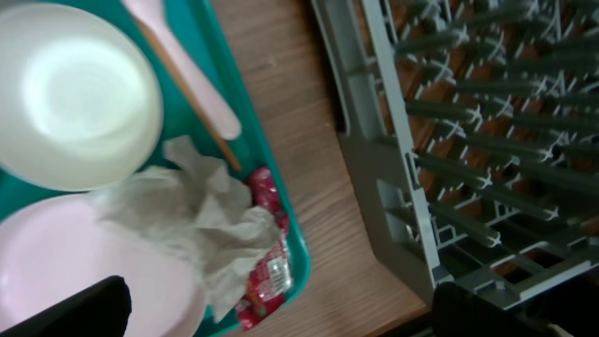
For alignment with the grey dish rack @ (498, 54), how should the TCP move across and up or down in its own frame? Right by 7.9 inches; up by 1.8 inches.
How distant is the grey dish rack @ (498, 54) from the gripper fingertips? 12.7 inches.
